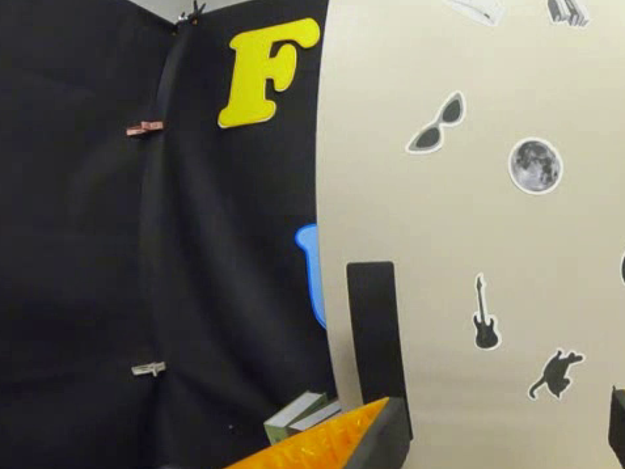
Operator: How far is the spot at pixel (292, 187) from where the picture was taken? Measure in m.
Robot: Maybe 0.874 metres.
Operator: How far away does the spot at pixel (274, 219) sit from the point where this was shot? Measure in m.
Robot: The spot at pixel (274, 219) sits about 0.893 metres away.
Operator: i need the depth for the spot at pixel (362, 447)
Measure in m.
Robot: Maybe 0.120 metres.
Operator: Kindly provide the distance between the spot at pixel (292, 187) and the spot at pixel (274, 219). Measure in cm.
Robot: Roughly 8.2 centimetres in a straight line.
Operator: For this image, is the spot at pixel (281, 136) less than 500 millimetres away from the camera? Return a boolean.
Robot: false
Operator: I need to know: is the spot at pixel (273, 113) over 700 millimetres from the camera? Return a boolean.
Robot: true
